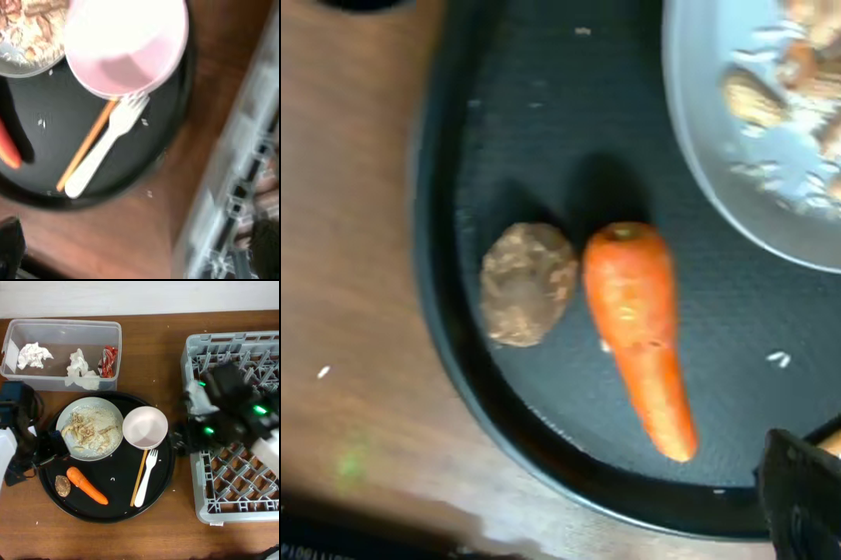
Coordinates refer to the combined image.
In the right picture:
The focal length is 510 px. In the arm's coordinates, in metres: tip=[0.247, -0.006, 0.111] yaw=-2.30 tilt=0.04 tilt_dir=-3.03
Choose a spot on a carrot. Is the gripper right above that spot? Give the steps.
Carrot: at (642, 336)
Where the gripper would land: (506, 239)
Offset right in the picture ≈ 0.051 m
Offset up in the picture ≈ -0.033 m
Picture right, in the arm's axes = (cos(yaw), sin(yaw)) = (cos(-2.30), sin(-2.30)) = (-0.666, -0.746)
Picture up, in the arm's axes = (-sin(yaw), cos(yaw)) = (0.746, -0.666)
Move = offset right · picture right + offset up · picture up = 0.051 · (-0.666, -0.746) + (-0.033) · (0.746, -0.666) = (-0.059, -0.016) m
Target = tip + move = (0.247, -0.006) + (-0.059, -0.016) = (0.188, -0.022) m
Length of the move = √((-0.059)² + (-0.016)²) = 0.061 m
Lined up (within 0.02 m)? 0.061 ≥ 0.02, so no
